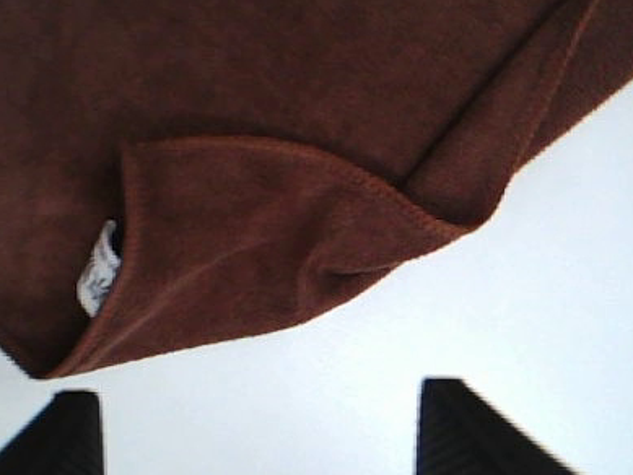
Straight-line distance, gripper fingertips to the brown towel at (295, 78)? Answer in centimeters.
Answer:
17.1 centimeters.
